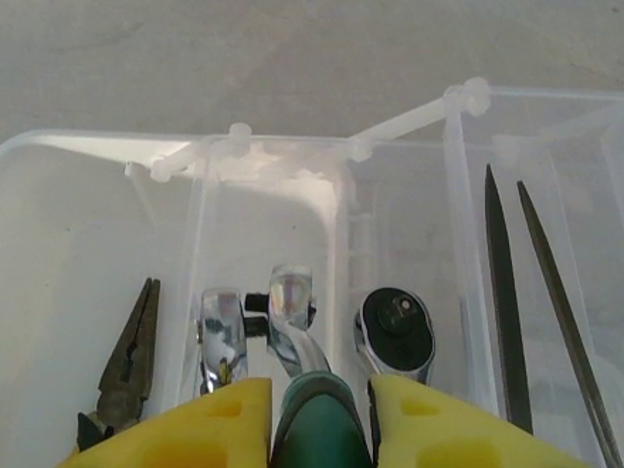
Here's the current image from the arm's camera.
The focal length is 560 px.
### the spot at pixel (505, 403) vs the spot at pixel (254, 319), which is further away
spot at pixel (254, 319)

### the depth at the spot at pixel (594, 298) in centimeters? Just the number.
28.9

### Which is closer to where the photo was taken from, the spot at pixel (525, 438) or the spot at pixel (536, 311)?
spot at pixel (525, 438)

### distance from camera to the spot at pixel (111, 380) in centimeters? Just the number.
25.0

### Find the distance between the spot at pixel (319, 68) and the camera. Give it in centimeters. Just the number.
35.1

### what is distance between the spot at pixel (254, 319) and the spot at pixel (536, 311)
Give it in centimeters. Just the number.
16.8

